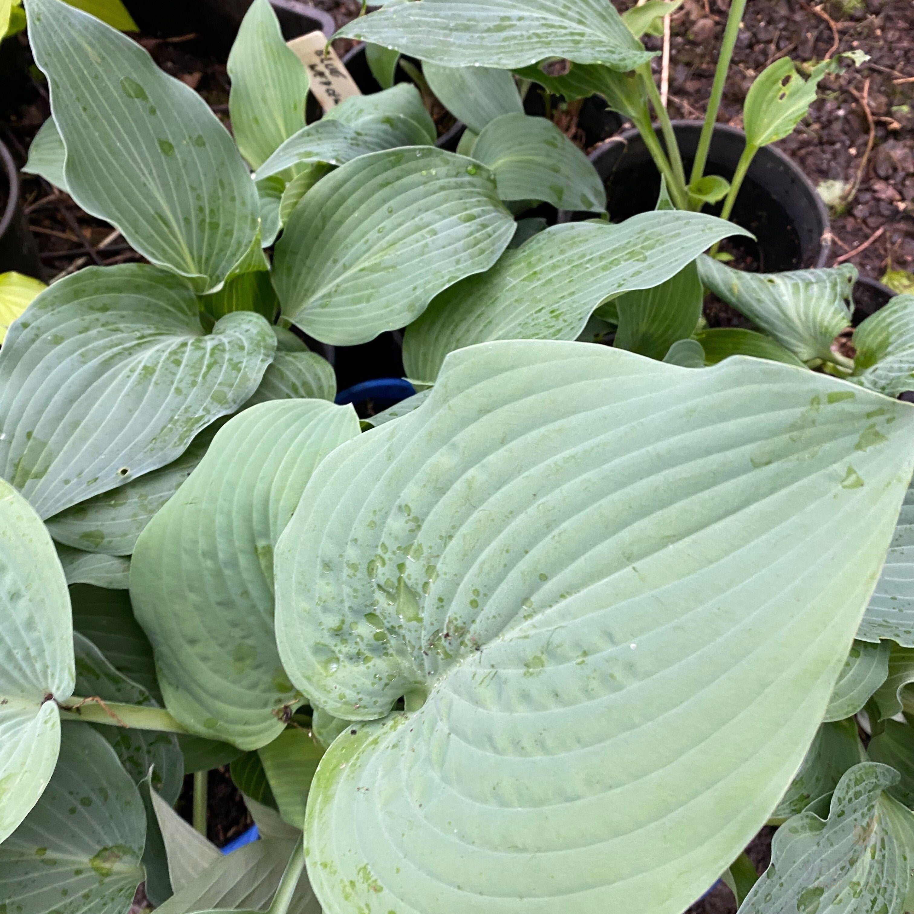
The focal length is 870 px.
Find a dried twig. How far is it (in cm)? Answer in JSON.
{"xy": [869, 141], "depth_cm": 69.0}
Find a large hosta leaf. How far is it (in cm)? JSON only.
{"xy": [229, 570], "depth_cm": 33.2}
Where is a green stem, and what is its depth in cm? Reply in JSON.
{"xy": [121, 715], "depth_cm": 33.6}
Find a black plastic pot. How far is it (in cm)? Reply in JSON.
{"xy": [756, 201], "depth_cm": 62.8}
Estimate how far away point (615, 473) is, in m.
0.25
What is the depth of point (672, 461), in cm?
24.4
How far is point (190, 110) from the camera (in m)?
0.42
